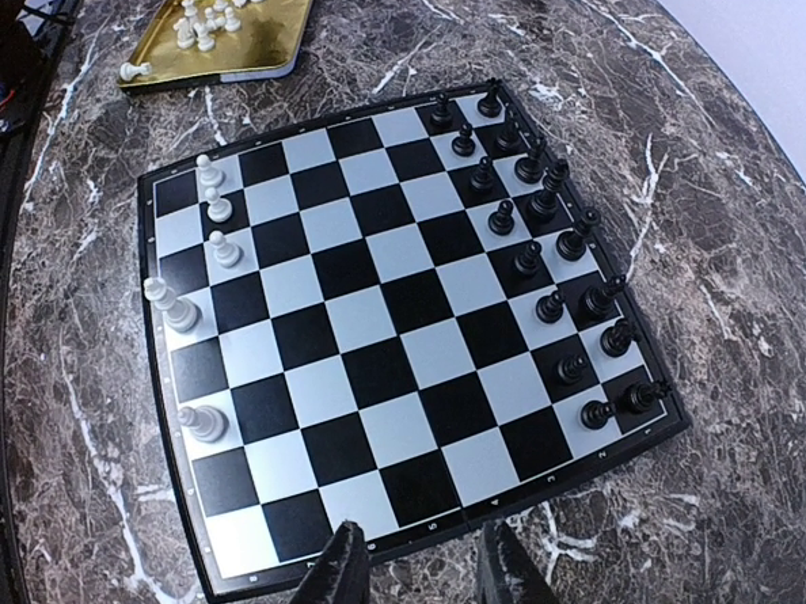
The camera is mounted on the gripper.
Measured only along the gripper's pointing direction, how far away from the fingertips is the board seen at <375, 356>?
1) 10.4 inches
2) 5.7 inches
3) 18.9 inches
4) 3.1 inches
2) 5.7 inches

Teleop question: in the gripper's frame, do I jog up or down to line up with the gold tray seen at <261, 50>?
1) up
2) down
1) up

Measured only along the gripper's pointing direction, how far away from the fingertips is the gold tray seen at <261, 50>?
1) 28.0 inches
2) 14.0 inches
2) 14.0 inches

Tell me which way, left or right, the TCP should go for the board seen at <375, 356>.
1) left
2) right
1) left

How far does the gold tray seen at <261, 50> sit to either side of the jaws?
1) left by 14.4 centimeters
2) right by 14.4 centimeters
1) left by 14.4 centimeters

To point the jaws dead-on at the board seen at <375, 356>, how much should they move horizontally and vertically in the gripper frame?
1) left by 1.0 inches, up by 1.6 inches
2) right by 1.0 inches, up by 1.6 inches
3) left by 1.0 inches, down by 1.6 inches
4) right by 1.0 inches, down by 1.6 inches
3) left by 1.0 inches, down by 1.6 inches

